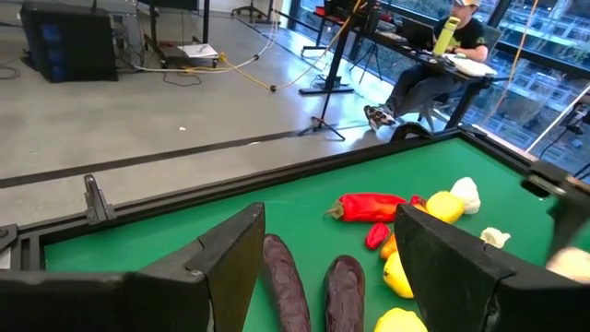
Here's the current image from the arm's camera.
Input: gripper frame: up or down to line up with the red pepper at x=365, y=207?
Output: Down
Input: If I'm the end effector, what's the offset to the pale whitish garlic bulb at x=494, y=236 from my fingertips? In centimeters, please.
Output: Right by 25.9 cm / down by 17.1 cm / forward by 25.5 cm
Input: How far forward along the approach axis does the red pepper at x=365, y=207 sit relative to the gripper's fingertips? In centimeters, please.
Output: Around 26.6 cm
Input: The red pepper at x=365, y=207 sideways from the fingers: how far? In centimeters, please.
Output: Right by 8.1 cm
